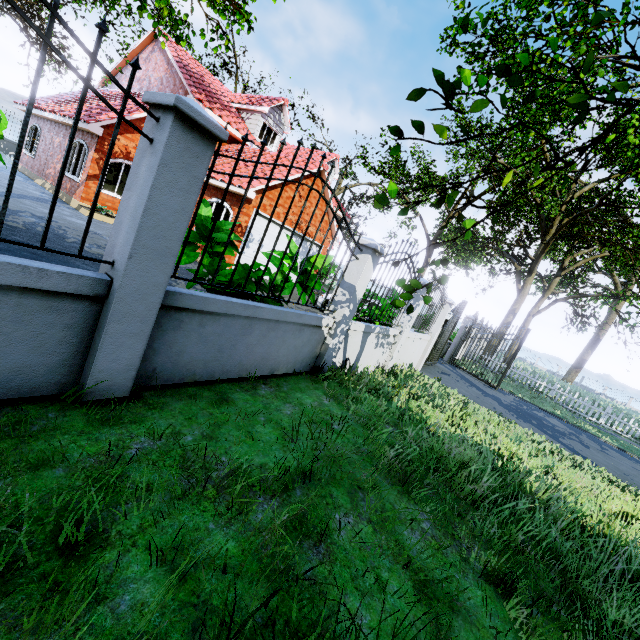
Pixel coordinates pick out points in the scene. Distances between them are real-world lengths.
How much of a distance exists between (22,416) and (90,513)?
3.24 feet

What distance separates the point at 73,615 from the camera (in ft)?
4.16

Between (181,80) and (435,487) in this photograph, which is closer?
(435,487)

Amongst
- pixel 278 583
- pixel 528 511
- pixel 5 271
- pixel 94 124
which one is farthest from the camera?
pixel 94 124

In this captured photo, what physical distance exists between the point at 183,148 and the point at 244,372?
254 cm

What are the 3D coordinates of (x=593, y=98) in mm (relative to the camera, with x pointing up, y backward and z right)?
(769, -1110, 949)

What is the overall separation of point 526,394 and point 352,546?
17679 mm

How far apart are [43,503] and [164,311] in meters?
1.52

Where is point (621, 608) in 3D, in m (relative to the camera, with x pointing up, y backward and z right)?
(-2.34, -2.59, 2.44)

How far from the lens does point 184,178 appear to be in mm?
2297

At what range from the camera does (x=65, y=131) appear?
14.5 m

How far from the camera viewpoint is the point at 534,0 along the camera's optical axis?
6.51m

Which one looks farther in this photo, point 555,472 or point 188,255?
point 555,472

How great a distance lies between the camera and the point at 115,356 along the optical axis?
2.47m

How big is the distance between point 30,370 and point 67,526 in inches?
48.2

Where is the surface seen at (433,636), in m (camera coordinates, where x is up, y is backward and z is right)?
(-1.79, -1.81, 0.64)

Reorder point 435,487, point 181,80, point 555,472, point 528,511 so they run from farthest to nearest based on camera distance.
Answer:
point 181,80 → point 555,472 → point 528,511 → point 435,487

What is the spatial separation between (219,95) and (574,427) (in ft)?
76.8

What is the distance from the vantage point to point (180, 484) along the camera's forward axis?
2070mm

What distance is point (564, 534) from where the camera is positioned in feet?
10.6

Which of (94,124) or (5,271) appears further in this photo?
(94,124)

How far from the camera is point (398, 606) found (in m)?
1.89

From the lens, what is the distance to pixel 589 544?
315cm
